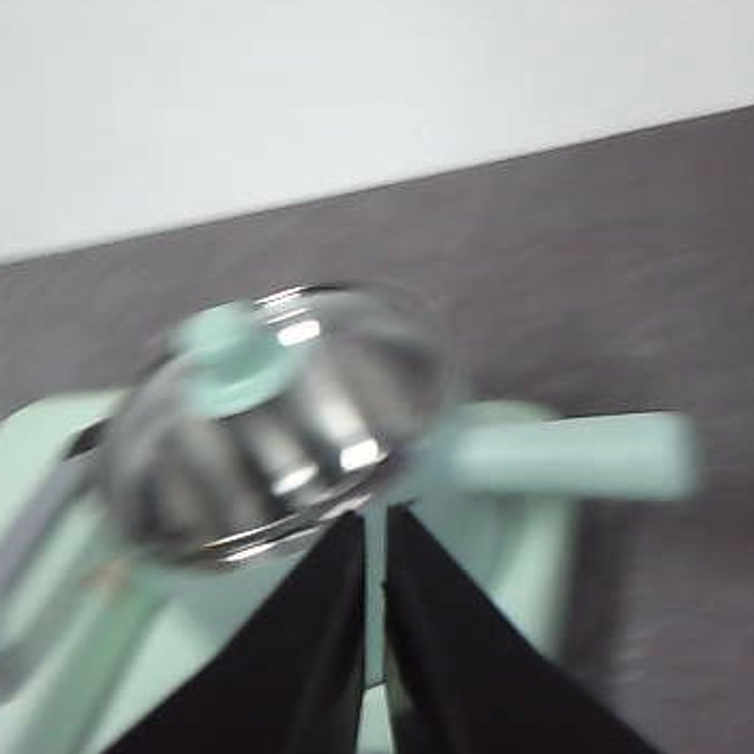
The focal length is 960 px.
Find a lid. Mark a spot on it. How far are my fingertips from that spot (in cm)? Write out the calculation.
Where the fingertips would meet: pixel (378, 541), depth: about 12.3 cm
Lid: pixel (279, 414), depth: about 37.5 cm
Forward = object depth - fingertip depth = 37.5 - 12.3 = 25.2 cm
Right of the fingertips: about -3.6 cm
Down from the fingertips: about 1.1 cm
Total distance = sqrt(forward^2 + right^2 + down^2) = sqrt(25.2^2 + (-3.6)^2 + 1.1^2) = 25.5 cm
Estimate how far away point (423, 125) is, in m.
0.833
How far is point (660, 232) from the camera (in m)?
0.644
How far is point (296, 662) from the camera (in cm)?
8.4
